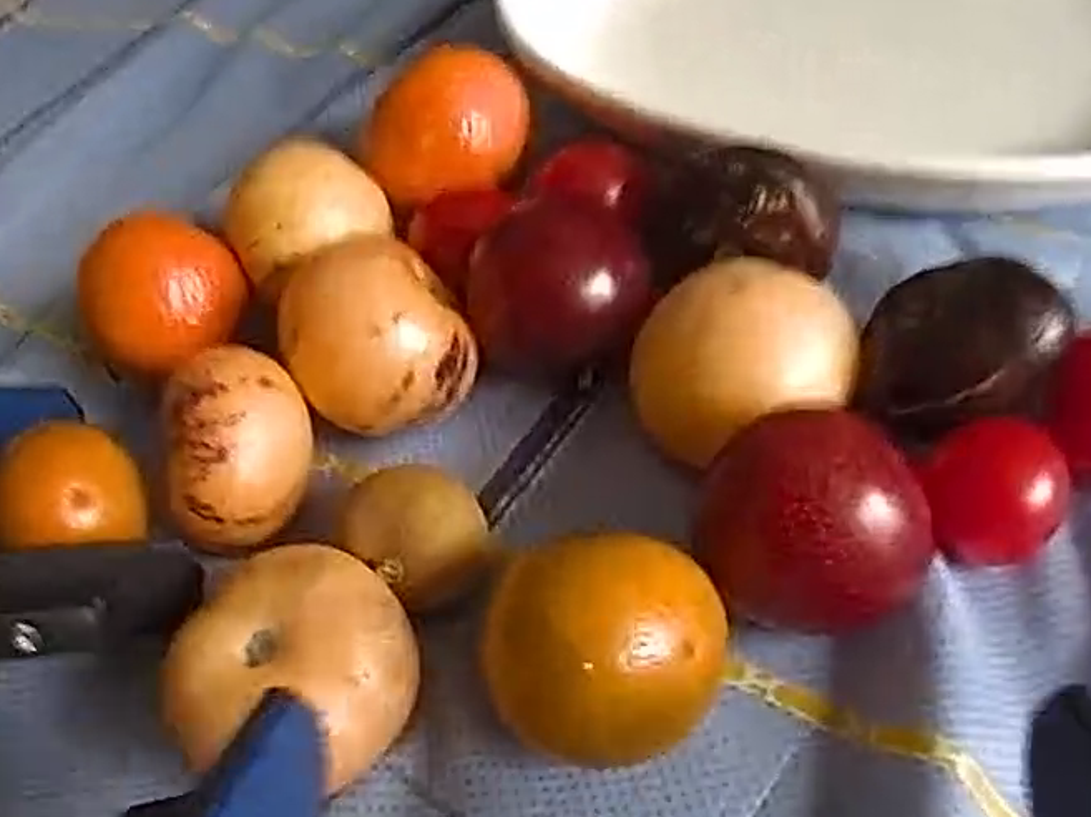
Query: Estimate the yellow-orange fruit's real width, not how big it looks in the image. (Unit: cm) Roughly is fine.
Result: 4 centimetres
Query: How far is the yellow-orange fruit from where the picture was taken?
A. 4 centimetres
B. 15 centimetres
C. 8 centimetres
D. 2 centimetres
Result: B
